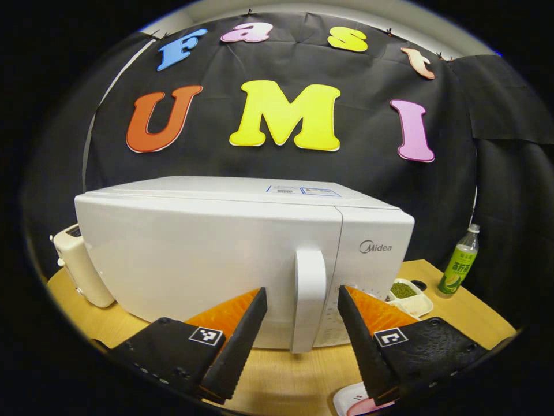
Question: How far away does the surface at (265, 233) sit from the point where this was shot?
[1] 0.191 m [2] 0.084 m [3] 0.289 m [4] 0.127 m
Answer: [4]

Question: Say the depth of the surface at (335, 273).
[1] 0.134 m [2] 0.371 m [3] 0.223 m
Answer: [1]

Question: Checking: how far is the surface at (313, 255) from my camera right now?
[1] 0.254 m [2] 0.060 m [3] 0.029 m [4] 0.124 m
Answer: [4]

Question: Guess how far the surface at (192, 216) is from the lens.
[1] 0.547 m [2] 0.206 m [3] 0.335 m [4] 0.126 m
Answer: [4]

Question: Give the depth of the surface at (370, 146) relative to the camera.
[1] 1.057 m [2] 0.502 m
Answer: [2]

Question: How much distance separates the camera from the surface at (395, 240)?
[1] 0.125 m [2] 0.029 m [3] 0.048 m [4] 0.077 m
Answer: [1]

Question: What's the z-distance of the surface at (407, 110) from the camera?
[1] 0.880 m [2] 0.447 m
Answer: [2]

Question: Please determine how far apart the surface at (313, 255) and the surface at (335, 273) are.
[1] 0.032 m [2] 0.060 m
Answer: [1]

